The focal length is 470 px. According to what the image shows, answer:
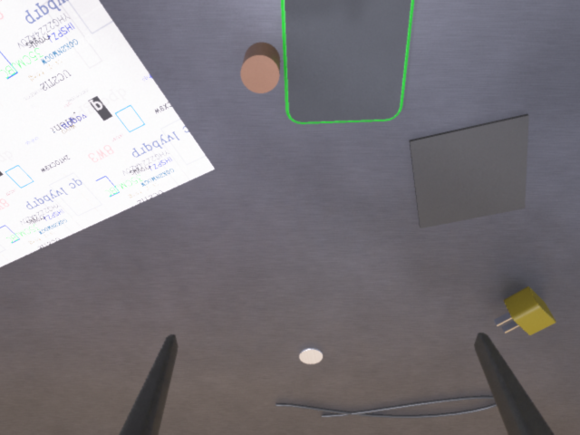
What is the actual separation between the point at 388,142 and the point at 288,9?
11.0cm

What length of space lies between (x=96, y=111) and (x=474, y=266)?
1.008 ft

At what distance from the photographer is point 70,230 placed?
365 millimetres

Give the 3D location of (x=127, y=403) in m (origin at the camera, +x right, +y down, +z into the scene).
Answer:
(-0.175, 0.201, 0.506)

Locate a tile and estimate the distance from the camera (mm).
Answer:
[470, 171], 330 mm

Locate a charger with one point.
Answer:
(526, 313)

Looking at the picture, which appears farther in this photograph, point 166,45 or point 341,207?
point 341,207

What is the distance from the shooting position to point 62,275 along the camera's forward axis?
394 millimetres

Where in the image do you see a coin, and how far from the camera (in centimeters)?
(311, 355), 45.2 centimeters

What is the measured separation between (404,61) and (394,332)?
252 mm

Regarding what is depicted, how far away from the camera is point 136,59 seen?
0.286 metres

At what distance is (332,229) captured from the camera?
1.193ft

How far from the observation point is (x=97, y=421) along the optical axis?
0.528m

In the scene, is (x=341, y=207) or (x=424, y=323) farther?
(x=424, y=323)

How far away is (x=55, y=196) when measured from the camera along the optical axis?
34.6cm

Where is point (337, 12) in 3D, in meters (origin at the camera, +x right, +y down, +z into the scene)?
(0.026, -0.114, 0.263)

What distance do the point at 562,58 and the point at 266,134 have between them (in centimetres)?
18.6

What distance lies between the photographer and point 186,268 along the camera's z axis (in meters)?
0.389

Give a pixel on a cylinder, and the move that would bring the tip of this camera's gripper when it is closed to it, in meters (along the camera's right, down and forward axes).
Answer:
[261,68], offset (-0.027, -0.121, 0.121)

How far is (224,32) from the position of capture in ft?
0.908
